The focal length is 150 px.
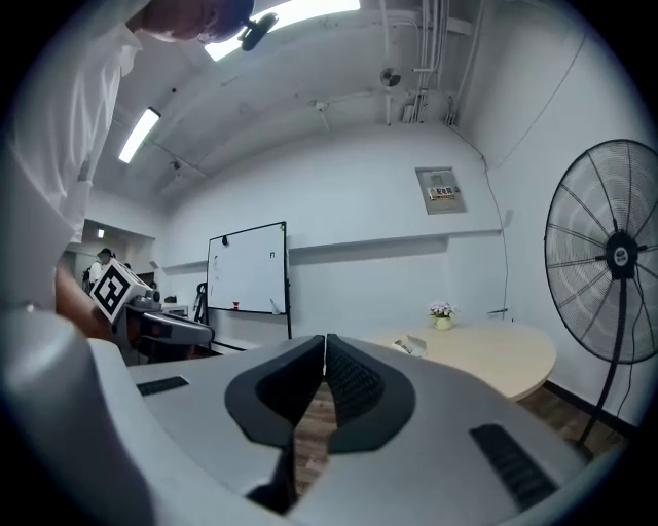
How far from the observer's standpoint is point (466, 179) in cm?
128.8

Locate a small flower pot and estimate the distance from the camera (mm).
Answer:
(441, 313), 820 mm

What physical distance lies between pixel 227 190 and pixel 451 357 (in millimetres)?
3014

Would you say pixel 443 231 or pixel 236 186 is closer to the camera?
pixel 443 231

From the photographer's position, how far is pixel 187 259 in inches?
81.23

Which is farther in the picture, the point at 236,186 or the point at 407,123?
the point at 236,186

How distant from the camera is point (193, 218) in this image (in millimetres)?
2214

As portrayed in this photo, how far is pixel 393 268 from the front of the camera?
4.879 ft

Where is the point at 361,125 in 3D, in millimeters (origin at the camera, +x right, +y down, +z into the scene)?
(440, -1816, 1722)

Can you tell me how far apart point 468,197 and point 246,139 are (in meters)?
2.962

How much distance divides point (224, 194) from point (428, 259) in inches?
114.60

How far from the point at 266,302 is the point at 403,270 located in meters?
1.376

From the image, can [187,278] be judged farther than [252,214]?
Yes

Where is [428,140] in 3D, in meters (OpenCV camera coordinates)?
(1.239, -1.483, 1.468)

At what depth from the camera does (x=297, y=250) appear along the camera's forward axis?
5.422 feet

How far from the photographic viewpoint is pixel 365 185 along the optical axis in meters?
1.543

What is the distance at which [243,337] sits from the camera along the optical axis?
1.713 m

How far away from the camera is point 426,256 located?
143.3 centimetres
